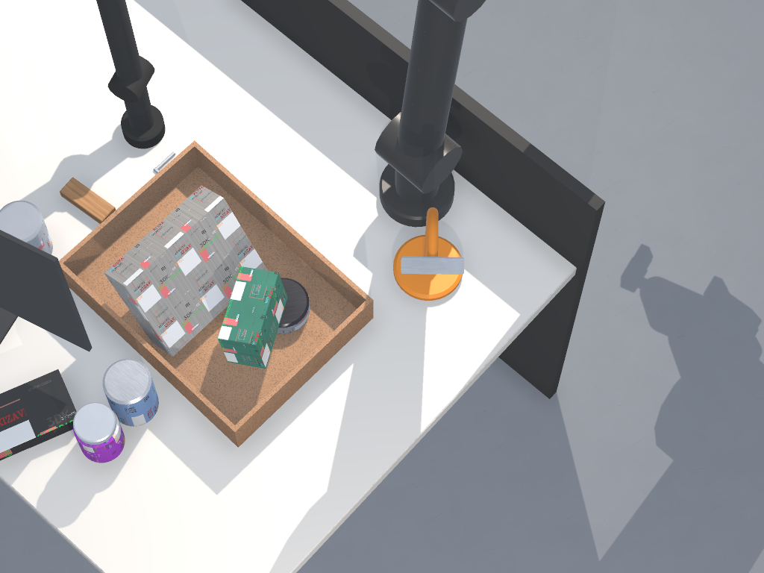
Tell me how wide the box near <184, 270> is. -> 0.7 feet
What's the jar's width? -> 0.2 feet
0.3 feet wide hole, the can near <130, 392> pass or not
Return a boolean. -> true
